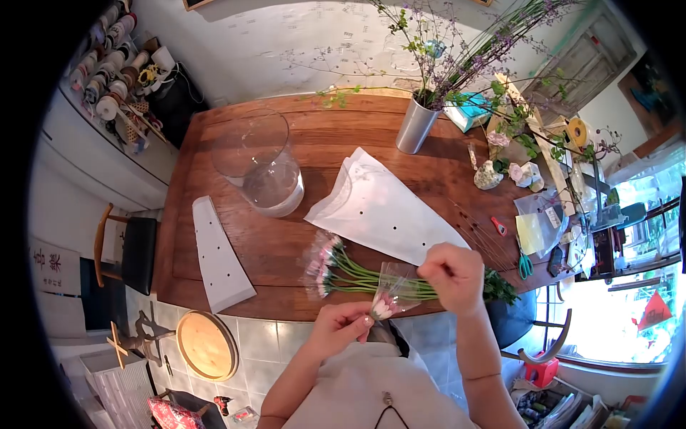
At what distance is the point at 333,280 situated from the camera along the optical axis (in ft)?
2.068

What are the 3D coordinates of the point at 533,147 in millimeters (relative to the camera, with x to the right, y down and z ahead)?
(201, -92, 189)

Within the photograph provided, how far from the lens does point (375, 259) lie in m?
0.654

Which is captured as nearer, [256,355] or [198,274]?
[198,274]

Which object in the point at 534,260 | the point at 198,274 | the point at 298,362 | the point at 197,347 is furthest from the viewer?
the point at 197,347

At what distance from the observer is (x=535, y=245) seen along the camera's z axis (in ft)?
2.232

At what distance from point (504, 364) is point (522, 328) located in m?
0.468

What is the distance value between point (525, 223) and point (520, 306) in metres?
0.569

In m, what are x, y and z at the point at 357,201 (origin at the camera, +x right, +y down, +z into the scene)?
(-0.014, -0.064, 0.594)

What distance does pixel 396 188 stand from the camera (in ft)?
2.012

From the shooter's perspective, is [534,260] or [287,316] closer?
[287,316]

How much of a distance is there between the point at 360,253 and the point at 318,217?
16.7 cm

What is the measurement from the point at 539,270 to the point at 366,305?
84.2cm

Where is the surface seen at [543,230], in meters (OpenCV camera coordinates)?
(0.758, 0.019, 0.689)

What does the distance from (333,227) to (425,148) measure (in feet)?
1.707

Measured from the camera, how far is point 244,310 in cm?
60.6

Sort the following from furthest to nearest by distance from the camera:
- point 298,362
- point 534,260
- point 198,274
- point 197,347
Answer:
point 197,347 → point 534,260 → point 198,274 → point 298,362

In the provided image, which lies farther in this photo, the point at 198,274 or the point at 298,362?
the point at 198,274

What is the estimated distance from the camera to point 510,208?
74.0 cm

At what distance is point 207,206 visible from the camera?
2.121 ft

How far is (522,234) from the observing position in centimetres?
71.4

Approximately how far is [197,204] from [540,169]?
137.8cm

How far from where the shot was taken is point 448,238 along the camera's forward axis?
62.1cm
